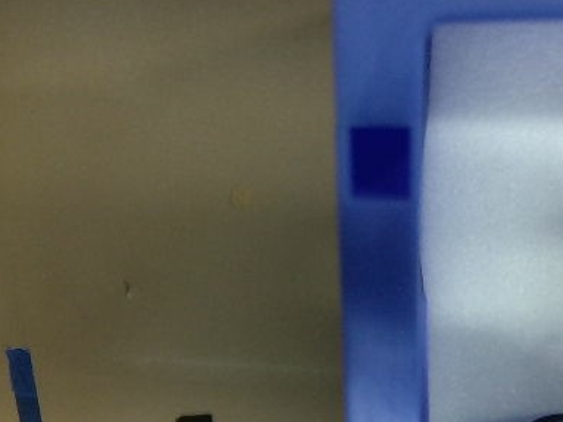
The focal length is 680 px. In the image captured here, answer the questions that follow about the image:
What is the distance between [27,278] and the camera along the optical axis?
0.27 m

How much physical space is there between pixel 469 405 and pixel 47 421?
0.18m

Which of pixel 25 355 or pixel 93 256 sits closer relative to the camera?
pixel 93 256

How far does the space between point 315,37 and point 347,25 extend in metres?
0.14

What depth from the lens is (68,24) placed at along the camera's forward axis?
23.6 cm

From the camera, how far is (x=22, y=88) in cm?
24.7

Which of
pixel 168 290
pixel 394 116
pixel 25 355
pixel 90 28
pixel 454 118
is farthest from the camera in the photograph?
pixel 25 355

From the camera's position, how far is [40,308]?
0.28 meters

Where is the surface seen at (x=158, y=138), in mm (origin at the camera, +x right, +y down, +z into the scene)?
(-43, -25, 245)

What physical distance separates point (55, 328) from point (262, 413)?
0.291ft

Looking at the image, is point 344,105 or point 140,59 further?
point 140,59

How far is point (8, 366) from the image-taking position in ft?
0.95

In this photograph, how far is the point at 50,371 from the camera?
0.29 m

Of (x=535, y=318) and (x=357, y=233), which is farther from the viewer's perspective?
(x=535, y=318)

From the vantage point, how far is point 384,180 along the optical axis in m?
0.09

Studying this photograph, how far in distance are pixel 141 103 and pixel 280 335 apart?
0.10 metres

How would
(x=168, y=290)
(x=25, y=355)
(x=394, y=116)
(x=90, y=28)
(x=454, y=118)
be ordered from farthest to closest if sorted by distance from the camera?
(x=25, y=355), (x=168, y=290), (x=90, y=28), (x=454, y=118), (x=394, y=116)

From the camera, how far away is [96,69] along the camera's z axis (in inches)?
9.45

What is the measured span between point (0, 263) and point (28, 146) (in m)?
0.05

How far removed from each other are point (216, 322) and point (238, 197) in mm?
52

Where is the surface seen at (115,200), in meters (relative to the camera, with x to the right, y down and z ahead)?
(-0.060, -0.004, 0.256)

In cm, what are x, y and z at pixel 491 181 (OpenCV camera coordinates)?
(6.3, -0.9, 19.8)

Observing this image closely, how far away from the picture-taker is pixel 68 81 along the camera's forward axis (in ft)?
0.80
